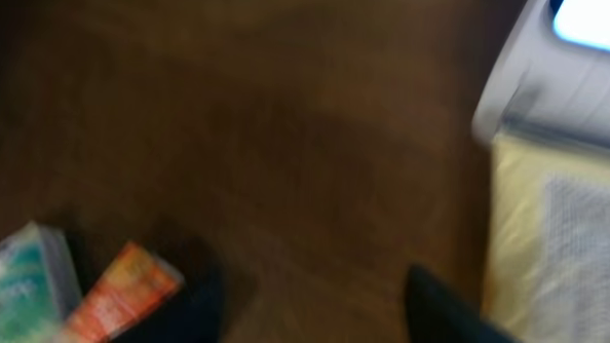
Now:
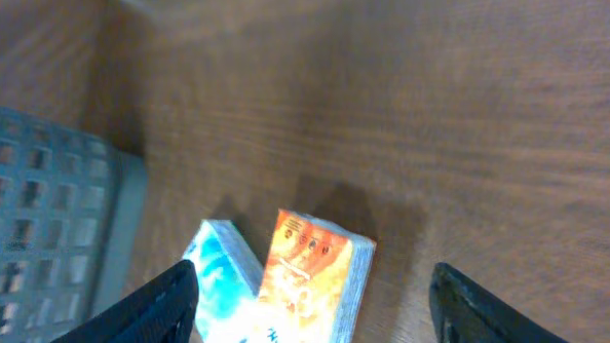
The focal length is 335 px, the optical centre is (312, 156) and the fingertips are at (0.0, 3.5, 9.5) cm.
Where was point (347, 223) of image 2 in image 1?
[190, 273]
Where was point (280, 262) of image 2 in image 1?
[110, 293]
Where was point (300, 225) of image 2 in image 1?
[145, 263]
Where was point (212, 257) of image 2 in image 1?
[25, 267]
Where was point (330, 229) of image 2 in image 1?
[173, 276]
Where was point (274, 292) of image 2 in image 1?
[89, 321]
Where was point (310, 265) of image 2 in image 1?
[141, 305]
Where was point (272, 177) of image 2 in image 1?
[131, 205]
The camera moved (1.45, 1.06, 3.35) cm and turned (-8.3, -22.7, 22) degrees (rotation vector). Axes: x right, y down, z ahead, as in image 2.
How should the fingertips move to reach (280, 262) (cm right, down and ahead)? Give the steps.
Match in image 1: (110, 293)
Lens distortion: small
Corrected for the turn = (110, 293) rotated by (8.3, 22.7, -22) degrees = (310, 260)
Shift in x = 310 - 280 = 30 px
Pixels from centre = 310 - 312 = -2 px
Depth = (focal length · move right - pixels from centre · move ahead) / shift = (335 · 1.45 - (-2) · 3.35) / 30 = (485.75 - (-6.7)) / 30 = 492.45 / 30 = 16.4 cm
Right of the camera = (x - centre x) · depth / focal length = (280 - 312) · 16.4 / 335 = -1.6 cm
Down from the camera = (y - centre y) · depth / focal length = (262 - 156) · 16.4 / 335 = 5.2 cm
From the fingertips = (right, down, depth) - fingertips = (-1.6, 5.2, 16.4) - (0.0, 3.5, 9.5) = (-1.6, 1.7, 6.9) cm
Would the fingertips close on that exact spot? no
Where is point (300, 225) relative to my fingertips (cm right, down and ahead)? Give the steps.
Match in image 1: (145, 263)
Lens distortion: small
Corrected for the turn = (145, 263) rotated by (8.3, 22.7, -22) degrees = (326, 230)
Shift in x = 326 - 300 = 26 px
Pixels from centre = 326 - 312 = 14 px
Depth = (focal length · move right - pixels from centre · move ahead) / shift = (335 · 1.45 - 14 · 3.35) / 26 = (485.75 - 46.9) / 26 = 438.85 / 26 = 16.9 cm
Right of the camera = (x - centre x) · depth / focal length = (300 - 312) · 16.9 / 335 = -0.6 cm
Down from the camera = (y - centre y) · depth / focal length = (225 - 156) · 16.9 / 335 = 3.5 cm
From the fingertips = (right, down, depth) - fingertips = (-0.6, 3.5, 16.9) - (0.0, 3.5, 9.5) = (-0.6, 0.0, 7.4) cm
Would the fingertips close on that exact spot? no
